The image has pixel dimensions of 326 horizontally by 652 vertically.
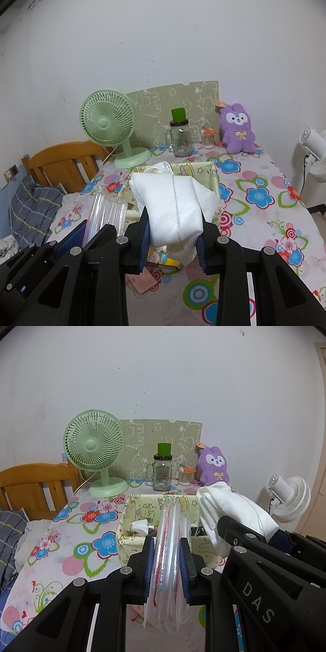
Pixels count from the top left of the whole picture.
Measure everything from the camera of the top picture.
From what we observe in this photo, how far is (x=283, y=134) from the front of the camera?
1.963 ft

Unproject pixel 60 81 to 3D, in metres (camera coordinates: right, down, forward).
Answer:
(-0.568, -0.457, 0.626)

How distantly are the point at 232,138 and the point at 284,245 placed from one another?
42.0 cm

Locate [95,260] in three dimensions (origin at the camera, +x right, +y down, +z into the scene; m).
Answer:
(-0.035, 0.048, 0.061)

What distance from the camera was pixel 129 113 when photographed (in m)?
0.485

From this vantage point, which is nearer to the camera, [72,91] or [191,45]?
[191,45]

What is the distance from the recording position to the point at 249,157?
50.0 cm

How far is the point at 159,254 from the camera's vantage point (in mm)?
236

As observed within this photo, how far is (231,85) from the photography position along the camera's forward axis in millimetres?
556

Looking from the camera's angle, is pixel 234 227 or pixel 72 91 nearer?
pixel 234 227

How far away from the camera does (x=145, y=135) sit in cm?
73.0

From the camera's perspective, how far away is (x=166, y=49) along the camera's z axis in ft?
1.714

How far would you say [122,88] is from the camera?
2.073 feet

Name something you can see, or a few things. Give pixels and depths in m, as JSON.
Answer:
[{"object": "green fan", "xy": [108, 125], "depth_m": 0.487}, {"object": "table", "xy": [261, 200], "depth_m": 0.315}, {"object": "packing strip", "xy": [108, 211], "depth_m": 0.126}, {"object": "purple plush bunny", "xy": [238, 130], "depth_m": 0.523}, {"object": "cotton-swab cup", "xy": [208, 139], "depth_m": 0.606}]

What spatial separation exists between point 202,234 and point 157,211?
0.032m

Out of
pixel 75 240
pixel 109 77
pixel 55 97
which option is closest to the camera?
pixel 75 240

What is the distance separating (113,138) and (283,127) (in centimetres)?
77.6

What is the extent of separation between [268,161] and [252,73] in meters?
0.391
